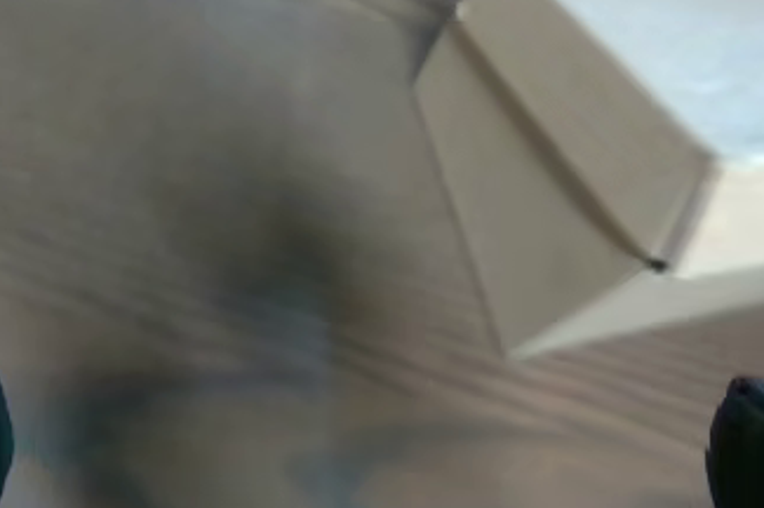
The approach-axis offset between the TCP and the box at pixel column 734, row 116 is 11.8 centimeters.
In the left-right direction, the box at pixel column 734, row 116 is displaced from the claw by 10.3 centimeters to the right.
